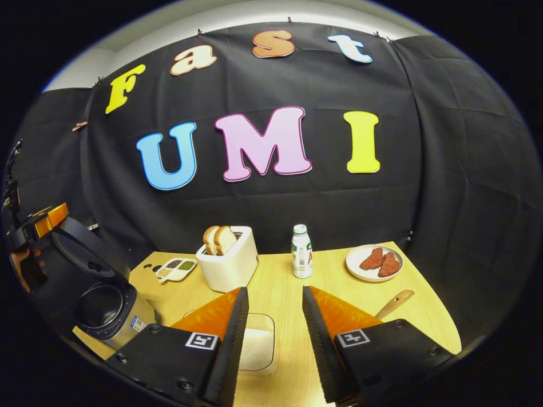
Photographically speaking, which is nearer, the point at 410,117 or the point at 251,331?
the point at 251,331

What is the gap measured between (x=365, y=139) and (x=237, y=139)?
1.802 ft

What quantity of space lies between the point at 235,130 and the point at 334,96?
45.8 centimetres

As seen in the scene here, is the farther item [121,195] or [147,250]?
[147,250]

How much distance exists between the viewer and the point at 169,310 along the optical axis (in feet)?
1.345

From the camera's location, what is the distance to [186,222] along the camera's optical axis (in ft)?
2.584

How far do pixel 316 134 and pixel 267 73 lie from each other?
15.18 inches

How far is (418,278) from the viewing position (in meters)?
0.396

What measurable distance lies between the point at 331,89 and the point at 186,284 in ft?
3.453

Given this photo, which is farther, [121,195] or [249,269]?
[121,195]

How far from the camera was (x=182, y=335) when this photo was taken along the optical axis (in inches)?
2.38

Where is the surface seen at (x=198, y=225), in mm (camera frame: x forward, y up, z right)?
(794, -113, -335)

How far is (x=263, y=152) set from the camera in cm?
71.0

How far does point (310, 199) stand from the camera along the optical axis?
2.505 ft

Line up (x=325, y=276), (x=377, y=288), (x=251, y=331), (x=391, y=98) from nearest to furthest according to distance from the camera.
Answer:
(x=251, y=331) < (x=377, y=288) < (x=325, y=276) < (x=391, y=98)

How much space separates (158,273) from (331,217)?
77.8 cm

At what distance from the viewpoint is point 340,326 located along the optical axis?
7.7 cm

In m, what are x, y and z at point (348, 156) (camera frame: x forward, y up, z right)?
(0.712, 0.228, 0.326)

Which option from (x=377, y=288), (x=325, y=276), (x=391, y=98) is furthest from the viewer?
(x=391, y=98)

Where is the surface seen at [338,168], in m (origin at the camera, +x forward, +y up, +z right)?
(0.727, 0.166, 0.280)

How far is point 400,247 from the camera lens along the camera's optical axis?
2.744ft

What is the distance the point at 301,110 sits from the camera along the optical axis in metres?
0.659

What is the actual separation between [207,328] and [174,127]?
831 mm
